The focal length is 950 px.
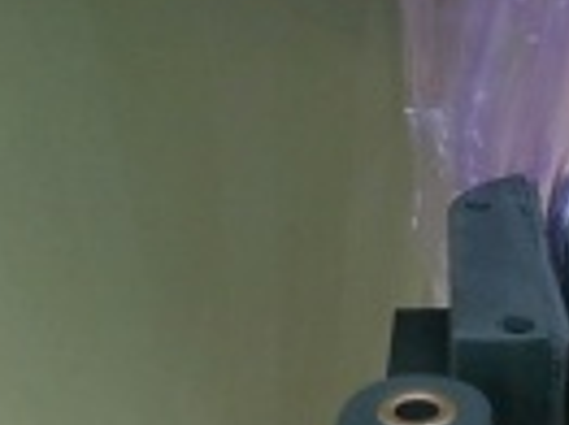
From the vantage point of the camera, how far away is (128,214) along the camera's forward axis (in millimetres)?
145

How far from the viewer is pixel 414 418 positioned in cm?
7.1

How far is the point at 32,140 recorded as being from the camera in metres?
0.133

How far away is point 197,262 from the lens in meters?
0.156

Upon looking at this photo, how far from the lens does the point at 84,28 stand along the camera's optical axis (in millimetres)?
120

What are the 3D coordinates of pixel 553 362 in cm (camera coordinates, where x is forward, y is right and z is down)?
(7.4, 2.2, 1.2)

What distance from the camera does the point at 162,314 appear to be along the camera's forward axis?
0.165m

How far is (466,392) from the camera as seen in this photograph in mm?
69

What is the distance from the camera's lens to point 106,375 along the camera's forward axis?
0.578 ft

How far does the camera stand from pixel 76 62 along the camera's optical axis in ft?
0.405
